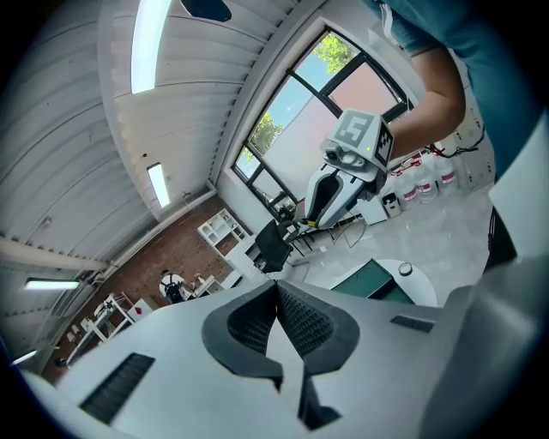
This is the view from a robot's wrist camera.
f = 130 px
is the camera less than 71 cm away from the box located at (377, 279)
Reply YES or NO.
YES
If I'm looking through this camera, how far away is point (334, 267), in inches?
Roughly 73.1 in from the viewpoint.
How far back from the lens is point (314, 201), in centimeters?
It's about 23.5 cm away.
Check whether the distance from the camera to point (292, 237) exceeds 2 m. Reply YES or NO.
YES
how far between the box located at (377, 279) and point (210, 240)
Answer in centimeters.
Approximately 426.9 cm.
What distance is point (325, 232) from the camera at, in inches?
I'd estimate 115.7 in.
